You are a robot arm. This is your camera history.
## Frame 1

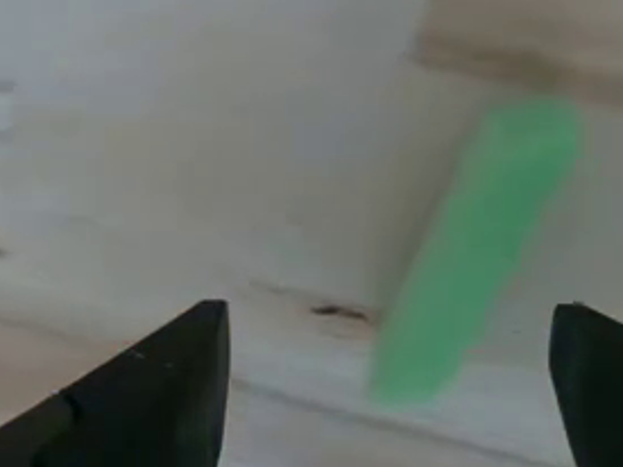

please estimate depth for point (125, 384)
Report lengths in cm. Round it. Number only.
8
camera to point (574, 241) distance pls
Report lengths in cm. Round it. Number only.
13
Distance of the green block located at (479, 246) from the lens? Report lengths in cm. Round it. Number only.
14
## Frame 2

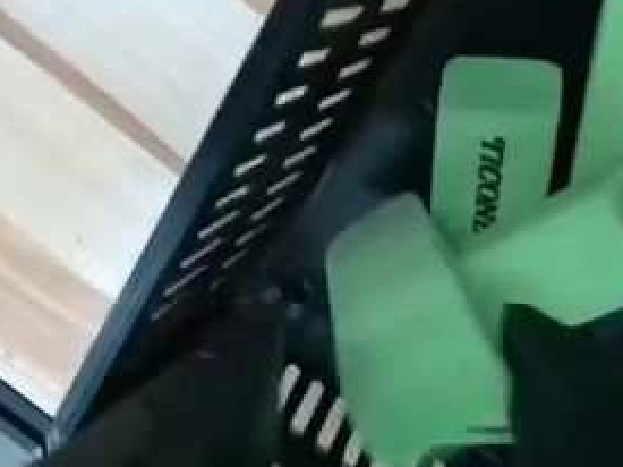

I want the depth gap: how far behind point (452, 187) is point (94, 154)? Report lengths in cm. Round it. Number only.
3
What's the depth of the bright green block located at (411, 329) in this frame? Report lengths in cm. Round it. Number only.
12
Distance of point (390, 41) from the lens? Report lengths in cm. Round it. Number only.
14
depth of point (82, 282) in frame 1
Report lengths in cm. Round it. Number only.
16
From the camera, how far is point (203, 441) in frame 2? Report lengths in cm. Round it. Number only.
7
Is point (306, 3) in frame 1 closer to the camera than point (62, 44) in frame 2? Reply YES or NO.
YES
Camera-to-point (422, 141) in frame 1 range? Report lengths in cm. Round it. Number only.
13
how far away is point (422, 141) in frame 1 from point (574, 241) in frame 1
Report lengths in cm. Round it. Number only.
3
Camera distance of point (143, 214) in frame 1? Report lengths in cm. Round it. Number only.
15
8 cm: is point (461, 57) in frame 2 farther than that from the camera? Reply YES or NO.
YES
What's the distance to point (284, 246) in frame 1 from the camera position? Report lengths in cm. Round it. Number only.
14
